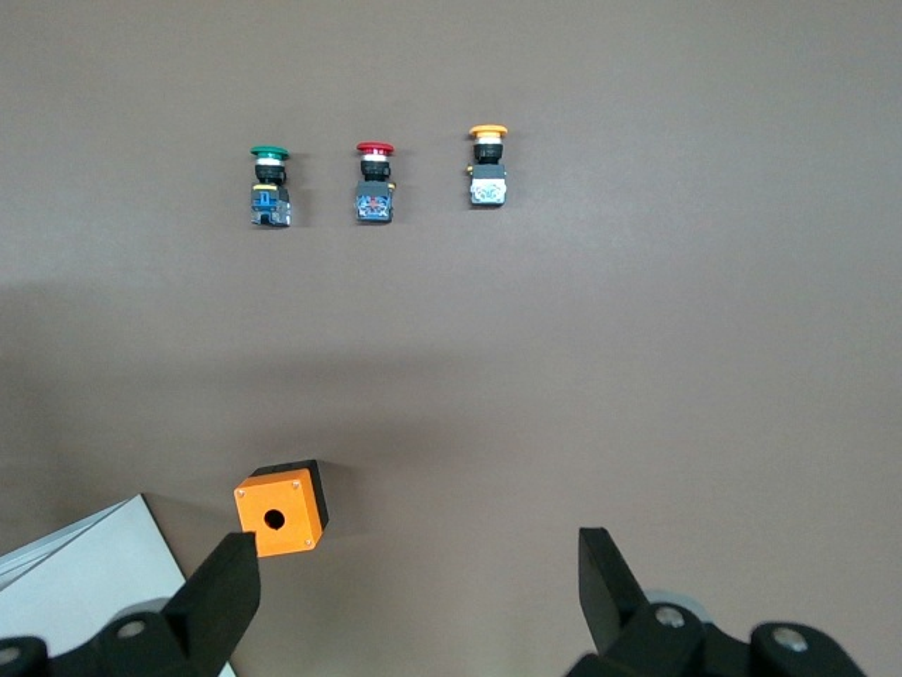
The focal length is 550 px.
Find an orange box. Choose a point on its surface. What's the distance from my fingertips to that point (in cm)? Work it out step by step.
Where the fingertips would meet: pixel (418, 539), depth ≈ 16.4 cm
Orange box: pixel (279, 501), depth ≈ 56.4 cm
Ahead = object depth - fingertip depth = 56.4 - 16.4 = 40.0 cm
Right of the fingertips ≈ -17.0 cm
Down from the fingertips ≈ 10.7 cm
Straight-line distance = sqrt(ahead^2 + right^2 + down^2) = sqrt(40.0^2 + (-17.0)^2 + 10.7^2) = 44.8 cm
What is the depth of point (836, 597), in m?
0.632
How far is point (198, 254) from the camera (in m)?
0.597
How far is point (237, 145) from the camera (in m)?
0.581
